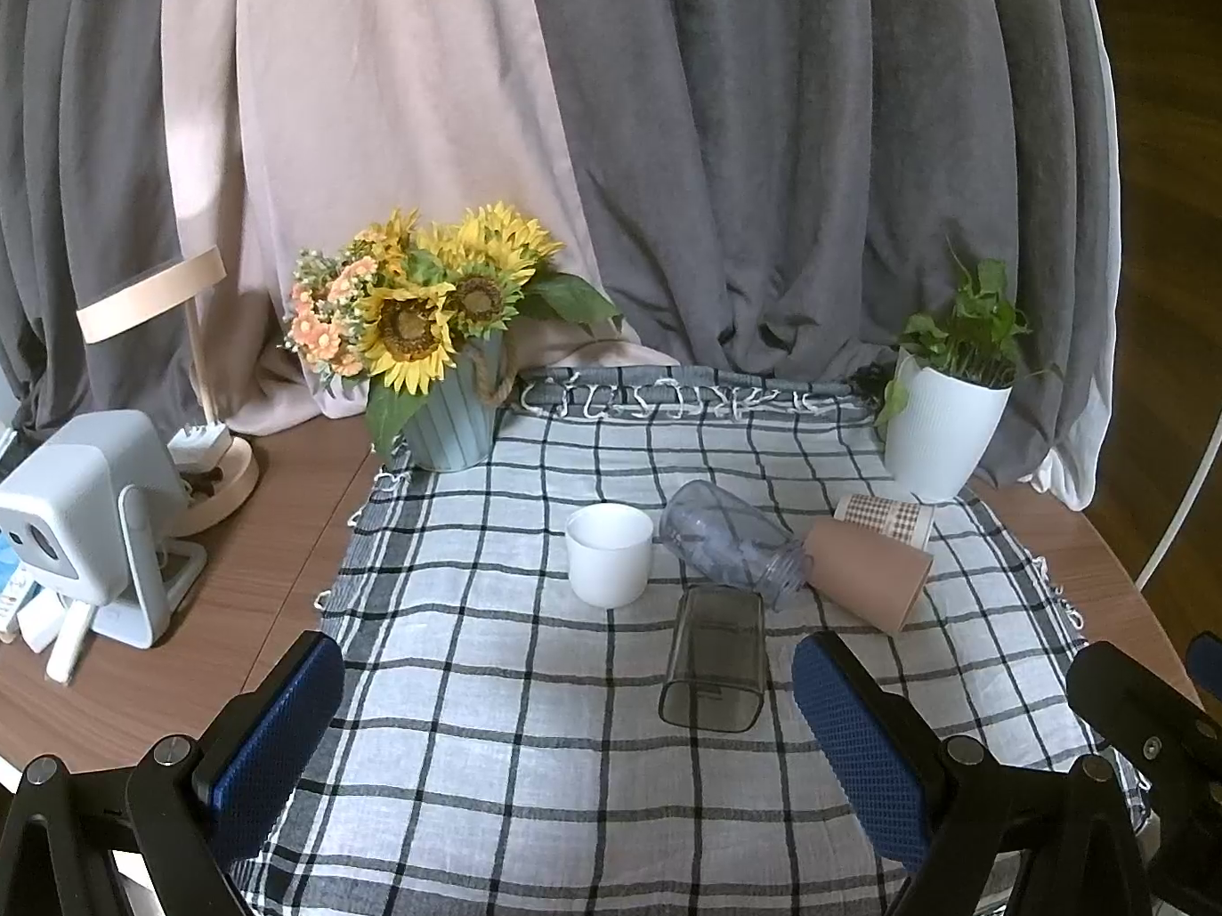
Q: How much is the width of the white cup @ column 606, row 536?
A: 6.3cm
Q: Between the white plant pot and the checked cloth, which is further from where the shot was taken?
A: the white plant pot
